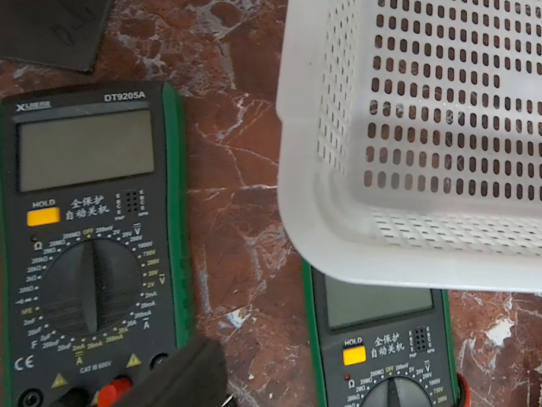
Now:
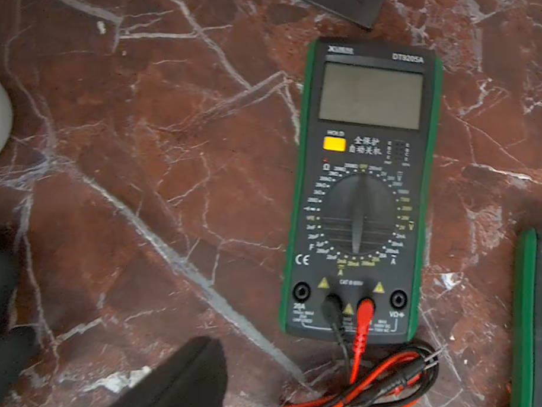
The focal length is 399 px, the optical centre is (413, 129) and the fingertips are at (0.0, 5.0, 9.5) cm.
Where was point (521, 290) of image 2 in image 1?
[306, 303]
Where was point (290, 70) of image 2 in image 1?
out of view
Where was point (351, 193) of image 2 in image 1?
[77, 266]
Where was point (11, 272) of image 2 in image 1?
out of view
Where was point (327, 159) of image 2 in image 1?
[37, 236]
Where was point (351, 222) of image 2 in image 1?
[81, 300]
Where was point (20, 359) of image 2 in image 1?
out of view
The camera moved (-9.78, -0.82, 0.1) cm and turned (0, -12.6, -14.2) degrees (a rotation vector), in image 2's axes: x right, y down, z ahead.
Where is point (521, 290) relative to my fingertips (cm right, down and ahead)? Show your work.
In image 1: (306, 303)
Lens distortion: small
Without the rotation = (306, 303) rotated by (0, 12.6, 14.2) degrees = (358, 276)
Disparity in x = 358 − 521 = -163 px
Pixels from centre = 358 − 413 = -55 px
Depth = (focal length × move right − pixels from centre × move ahead) / disparity = (399 × (-9.78) − (-55) × 0.1) / (-163) = (-3902.22 − (-5.5)) / (-163) = -3896.72 / (-163) = 23.9 cm
Right of the camera ≈ 6.5 cm
Down from the camera ≈ 9.0 cm
From the fingertips = (right, down, depth) − fingertips = (6.5, 9.0, 23.9) − (0.0, 5.0, 9.5) = (6.5, 4.0, 14.4) cm
Would closing now pinch that exact spot? no
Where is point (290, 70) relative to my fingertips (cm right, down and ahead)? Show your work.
In image 1: out of view, so can't triangulate
Estimated depth ≈ 27.4 cm
Right of the camera ≈ -8.5 cm
Down from the camera ≈ -3.8 cm
From the fingertips = (right, down, depth) − fingertips = (-8.5, -3.8, 27.4) − (0.0, 5.0, 9.5) = (-8.5, -8.8, 17.9) cm
Would closing now pinch that exact spot? no
